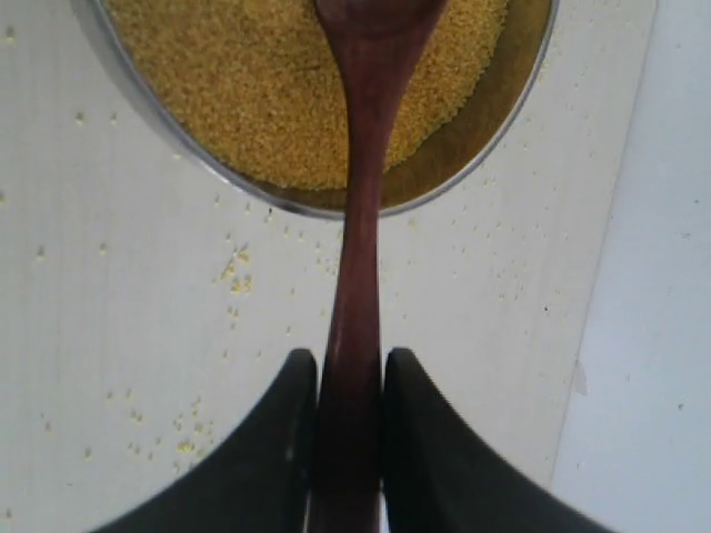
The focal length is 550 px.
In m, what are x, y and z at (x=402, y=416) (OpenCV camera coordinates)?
(0.008, 0.028, 0.089)

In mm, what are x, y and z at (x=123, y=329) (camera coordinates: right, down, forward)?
(-76, 29, 184)

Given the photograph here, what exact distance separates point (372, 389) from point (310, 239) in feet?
0.409

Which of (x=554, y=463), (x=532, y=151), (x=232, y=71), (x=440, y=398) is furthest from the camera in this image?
(x=554, y=463)

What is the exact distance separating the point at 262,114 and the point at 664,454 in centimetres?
31.4

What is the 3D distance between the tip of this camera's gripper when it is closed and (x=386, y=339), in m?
0.140

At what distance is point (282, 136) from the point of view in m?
0.152

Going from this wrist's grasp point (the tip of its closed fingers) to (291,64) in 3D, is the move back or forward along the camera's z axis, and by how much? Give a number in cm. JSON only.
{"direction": "forward", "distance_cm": 3.0}

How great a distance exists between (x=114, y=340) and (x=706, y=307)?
11.73 inches

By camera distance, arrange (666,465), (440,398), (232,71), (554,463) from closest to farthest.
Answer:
(440,398), (232,71), (666,465), (554,463)

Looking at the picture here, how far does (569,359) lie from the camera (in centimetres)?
36.3

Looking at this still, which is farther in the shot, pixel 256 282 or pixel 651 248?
pixel 651 248

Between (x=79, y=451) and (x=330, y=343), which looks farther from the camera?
(x=79, y=451)

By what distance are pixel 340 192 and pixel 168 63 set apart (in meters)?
0.058

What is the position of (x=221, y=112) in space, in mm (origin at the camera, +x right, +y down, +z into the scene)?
(-33, -33, 140)

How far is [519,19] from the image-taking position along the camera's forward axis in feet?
0.582

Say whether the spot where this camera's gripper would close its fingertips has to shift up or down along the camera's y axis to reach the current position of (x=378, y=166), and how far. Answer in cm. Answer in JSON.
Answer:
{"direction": "up", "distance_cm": 4.8}

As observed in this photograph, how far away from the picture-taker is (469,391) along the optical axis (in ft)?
1.006

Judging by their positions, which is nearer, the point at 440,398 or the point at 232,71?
the point at 440,398

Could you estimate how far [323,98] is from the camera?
0.158 m

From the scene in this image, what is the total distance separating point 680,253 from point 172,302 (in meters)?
0.278

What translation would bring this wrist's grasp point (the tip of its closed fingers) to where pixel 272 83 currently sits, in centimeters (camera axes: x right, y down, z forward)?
(-2.1, -7.5, 2.8)

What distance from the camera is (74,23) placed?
0.155 meters

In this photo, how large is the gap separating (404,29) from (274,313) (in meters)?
0.132

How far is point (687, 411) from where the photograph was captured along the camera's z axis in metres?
0.313

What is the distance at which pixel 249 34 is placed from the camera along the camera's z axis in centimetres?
14.1

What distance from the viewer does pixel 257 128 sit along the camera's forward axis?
148 millimetres
